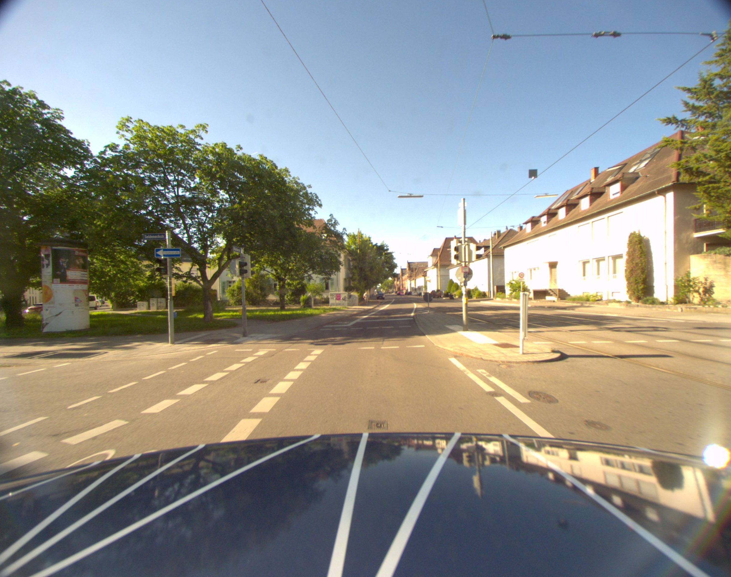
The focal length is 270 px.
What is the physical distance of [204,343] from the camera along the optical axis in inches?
378

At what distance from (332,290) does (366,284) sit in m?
5.73

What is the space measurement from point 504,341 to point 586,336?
3.10m

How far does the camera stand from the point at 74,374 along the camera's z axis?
20.1 ft

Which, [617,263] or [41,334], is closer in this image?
[41,334]

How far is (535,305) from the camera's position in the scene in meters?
24.5

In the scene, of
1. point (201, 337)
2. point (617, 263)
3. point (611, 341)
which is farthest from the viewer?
point (617, 263)

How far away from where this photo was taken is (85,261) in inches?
483

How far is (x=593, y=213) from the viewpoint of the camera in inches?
870

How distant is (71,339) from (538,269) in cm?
3785

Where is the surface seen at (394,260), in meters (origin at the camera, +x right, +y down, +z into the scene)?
(5.56, -5.34, 52.42)

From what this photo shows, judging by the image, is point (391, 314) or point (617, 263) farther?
point (617, 263)

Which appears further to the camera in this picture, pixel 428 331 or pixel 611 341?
pixel 428 331

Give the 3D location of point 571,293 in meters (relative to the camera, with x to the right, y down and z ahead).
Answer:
(19.42, 0.49, 25.61)

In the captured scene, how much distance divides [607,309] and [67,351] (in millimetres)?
27470

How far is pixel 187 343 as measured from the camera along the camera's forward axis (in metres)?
9.64

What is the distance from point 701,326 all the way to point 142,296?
47678mm

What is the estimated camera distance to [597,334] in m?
9.00

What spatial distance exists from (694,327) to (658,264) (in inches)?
393

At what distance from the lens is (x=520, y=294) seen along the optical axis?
103 ft

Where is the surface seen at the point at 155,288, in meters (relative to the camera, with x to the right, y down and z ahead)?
(-26.01, 0.03, 33.71)

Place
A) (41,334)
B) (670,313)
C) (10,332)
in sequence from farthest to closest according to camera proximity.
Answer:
(670,313)
(10,332)
(41,334)

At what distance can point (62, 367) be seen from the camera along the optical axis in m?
6.97
